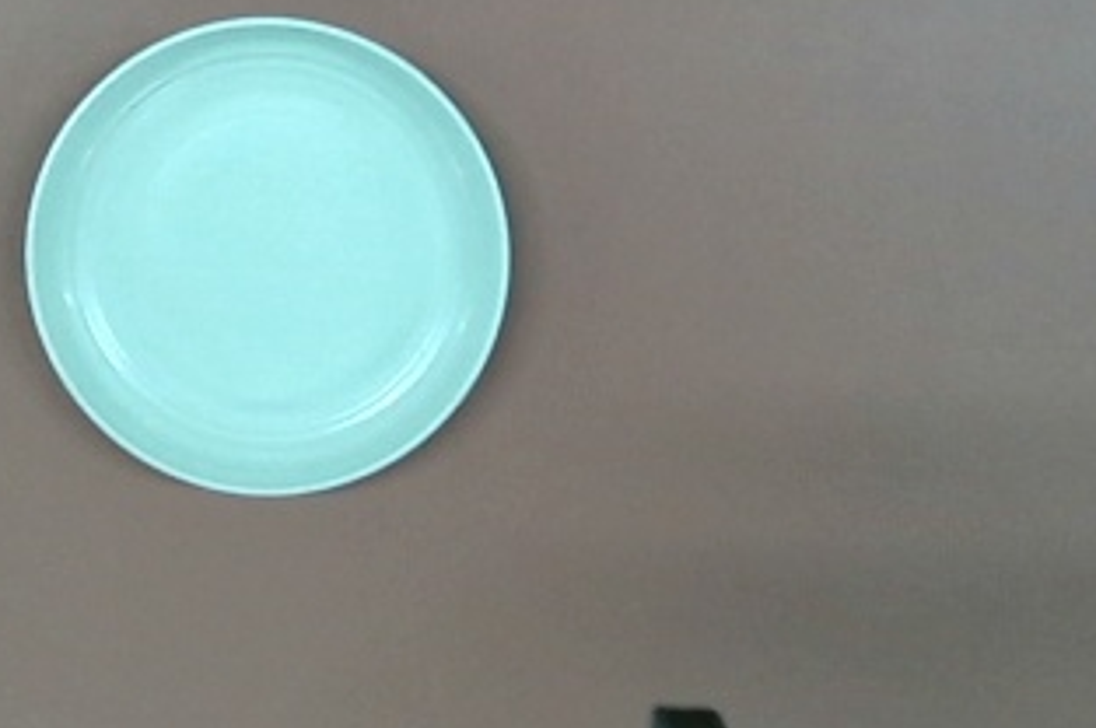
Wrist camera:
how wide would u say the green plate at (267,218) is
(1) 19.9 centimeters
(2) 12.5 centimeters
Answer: (1) 19.9 centimeters
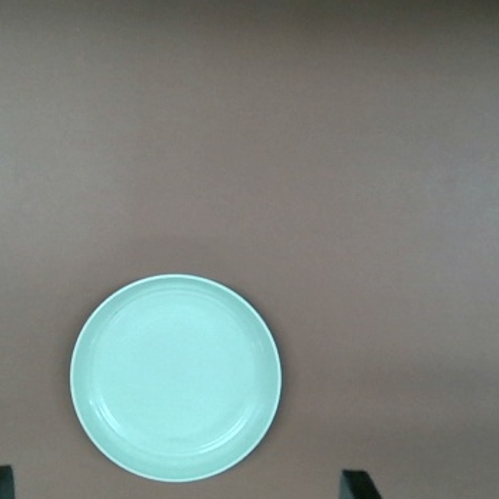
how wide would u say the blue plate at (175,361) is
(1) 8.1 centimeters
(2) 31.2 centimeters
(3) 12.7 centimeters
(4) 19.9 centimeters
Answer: (4) 19.9 centimeters
